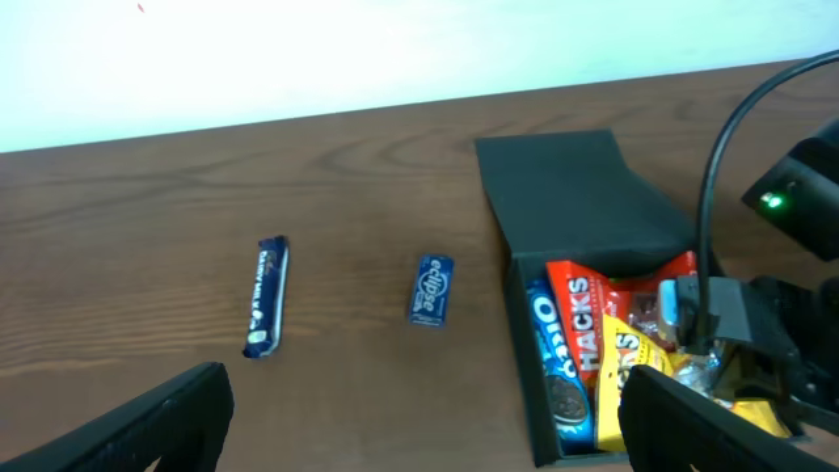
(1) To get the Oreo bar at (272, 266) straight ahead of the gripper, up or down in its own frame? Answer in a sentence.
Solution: To aim directly at the Oreo bar at (272, 266), the end effector must shift, in its own frame, down.
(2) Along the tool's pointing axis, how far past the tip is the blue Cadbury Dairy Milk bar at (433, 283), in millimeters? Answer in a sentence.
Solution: Along where the gripper points, the separation between its tips and the blue Cadbury Dairy Milk bar at (433, 283) is 326 millimeters.
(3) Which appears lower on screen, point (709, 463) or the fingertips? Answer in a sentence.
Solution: In the image, point (709, 463) appears lower than the fingertips.
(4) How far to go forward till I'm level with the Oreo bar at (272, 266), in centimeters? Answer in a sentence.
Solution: In the gripper's forward direction, the gap from the tips to the Oreo bar at (272, 266) measures 34.9 centimeters.
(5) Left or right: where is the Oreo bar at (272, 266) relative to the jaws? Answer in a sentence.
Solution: For alignment with the Oreo bar at (272, 266), the direction of travel is left.
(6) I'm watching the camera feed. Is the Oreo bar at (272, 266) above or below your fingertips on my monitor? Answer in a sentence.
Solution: In the picture, the Oreo bar at (272, 266) is above the fingertips.
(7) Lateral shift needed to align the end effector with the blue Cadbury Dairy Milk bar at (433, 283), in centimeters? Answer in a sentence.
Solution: The lateral move that lines the hand up with the blue Cadbury Dairy Milk bar at (433, 283) is 1.1 centimeters right.
